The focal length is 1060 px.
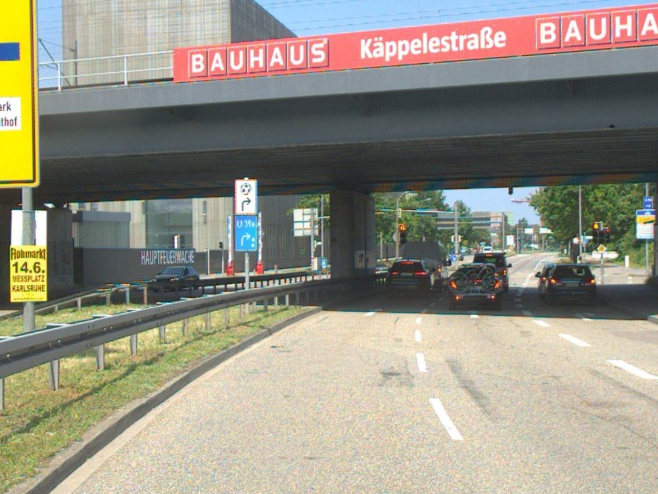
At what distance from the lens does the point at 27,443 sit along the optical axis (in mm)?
8293

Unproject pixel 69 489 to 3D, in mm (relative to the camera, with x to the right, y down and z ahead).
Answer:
(-1850, 1647, 7453)

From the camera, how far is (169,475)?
26.2 ft

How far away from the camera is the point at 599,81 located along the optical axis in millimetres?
30803

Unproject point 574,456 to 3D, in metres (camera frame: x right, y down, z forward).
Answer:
(2.15, 1.75, 9.40)

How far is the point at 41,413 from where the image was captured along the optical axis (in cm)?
988

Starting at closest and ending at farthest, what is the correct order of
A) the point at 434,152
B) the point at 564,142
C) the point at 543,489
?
the point at 543,489
the point at 564,142
the point at 434,152

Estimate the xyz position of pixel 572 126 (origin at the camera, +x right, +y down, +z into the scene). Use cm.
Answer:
(698, -328, 3104)

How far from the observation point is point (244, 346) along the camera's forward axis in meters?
19.3

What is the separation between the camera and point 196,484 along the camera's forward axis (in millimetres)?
7696

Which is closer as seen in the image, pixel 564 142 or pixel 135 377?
pixel 135 377

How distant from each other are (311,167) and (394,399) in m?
28.5

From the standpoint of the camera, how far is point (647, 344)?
75.4 feet

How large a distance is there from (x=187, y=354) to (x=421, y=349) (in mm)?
5623

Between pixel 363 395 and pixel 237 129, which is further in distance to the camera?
pixel 237 129

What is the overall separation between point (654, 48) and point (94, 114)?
663 inches

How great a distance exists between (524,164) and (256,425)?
32143 millimetres

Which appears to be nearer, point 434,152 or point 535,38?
point 535,38

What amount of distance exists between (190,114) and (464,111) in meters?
9.02

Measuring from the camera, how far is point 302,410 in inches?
462

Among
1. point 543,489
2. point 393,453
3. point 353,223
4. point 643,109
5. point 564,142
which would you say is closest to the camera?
point 543,489

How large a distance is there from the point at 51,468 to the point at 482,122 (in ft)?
84.4

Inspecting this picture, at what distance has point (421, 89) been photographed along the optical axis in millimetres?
30209
